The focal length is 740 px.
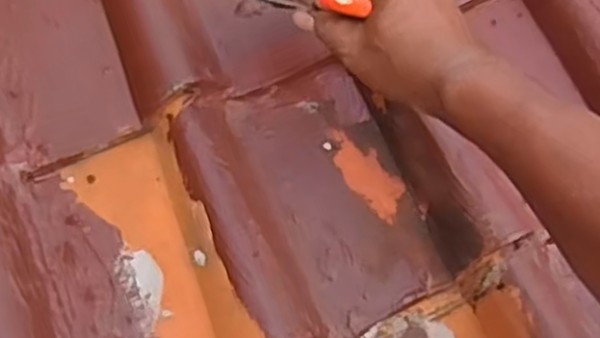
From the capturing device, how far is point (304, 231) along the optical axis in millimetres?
608

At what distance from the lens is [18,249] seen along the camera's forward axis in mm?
583

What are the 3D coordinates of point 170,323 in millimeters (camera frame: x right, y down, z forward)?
(-99, 118, 582)

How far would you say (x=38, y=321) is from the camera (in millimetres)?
562

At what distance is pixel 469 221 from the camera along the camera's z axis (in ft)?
1.917

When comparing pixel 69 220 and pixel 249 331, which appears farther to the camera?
pixel 69 220

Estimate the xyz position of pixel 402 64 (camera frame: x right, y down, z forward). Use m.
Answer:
(0.062, -0.064, 0.448)

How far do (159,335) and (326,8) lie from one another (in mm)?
280

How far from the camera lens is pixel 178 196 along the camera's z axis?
62.5 centimetres

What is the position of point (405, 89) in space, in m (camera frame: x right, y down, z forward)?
(0.065, -0.050, 0.455)

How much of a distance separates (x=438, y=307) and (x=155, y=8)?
0.353 meters

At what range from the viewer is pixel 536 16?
2.235 ft

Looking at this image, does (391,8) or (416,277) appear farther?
(416,277)

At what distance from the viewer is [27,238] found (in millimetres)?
608

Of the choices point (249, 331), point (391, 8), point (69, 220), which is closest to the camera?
point (391, 8)

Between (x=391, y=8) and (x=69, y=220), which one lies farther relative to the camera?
(x=69, y=220)

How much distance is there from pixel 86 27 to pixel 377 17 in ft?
1.094

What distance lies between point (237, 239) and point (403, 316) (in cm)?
14.8

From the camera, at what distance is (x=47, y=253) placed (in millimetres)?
606

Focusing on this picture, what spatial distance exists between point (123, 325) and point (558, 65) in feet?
1.423

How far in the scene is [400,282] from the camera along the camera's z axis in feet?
1.942

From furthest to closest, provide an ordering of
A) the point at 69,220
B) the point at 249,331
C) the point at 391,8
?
the point at 69,220, the point at 249,331, the point at 391,8

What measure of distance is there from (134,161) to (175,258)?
0.315ft
